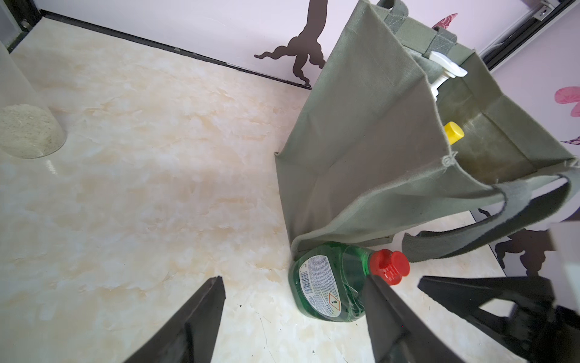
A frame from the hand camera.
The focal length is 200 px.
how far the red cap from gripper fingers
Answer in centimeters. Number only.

12.4

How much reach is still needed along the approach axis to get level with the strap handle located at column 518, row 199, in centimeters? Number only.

5.4

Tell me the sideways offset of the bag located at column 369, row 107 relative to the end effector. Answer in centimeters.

8.7 to the right

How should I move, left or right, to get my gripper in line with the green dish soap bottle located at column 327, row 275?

right

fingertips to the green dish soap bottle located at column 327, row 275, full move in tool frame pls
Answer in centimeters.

4.2 to the right / 12.5 down / 10.5 forward

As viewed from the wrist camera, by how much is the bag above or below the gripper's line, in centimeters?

4.7 up

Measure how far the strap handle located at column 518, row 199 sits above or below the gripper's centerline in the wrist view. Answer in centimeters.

1.0 up

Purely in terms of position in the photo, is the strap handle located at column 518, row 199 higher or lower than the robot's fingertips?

higher

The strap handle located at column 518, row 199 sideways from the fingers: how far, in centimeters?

15.6 to the right

